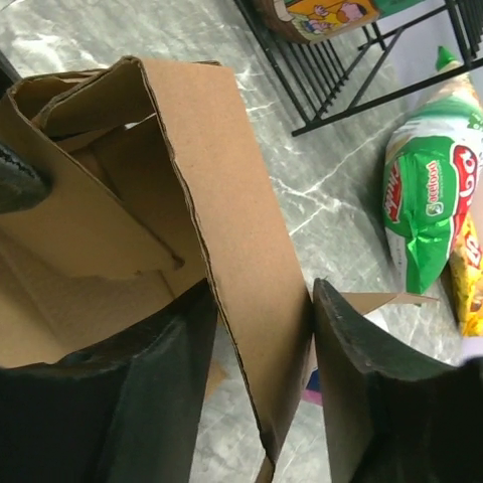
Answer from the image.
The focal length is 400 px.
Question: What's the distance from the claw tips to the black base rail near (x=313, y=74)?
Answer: 27.4 centimeters

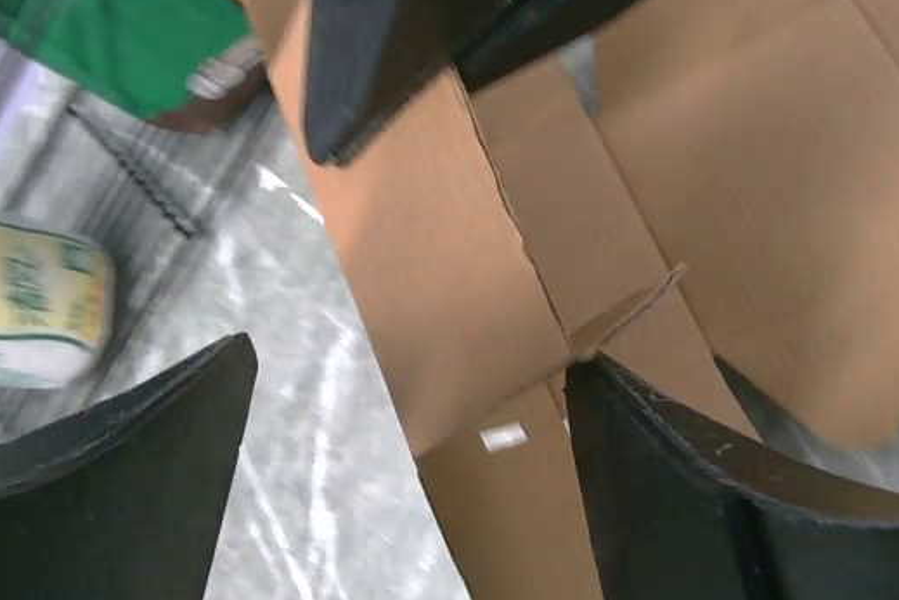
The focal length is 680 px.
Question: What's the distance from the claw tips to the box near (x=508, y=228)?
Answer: 4.7 centimeters

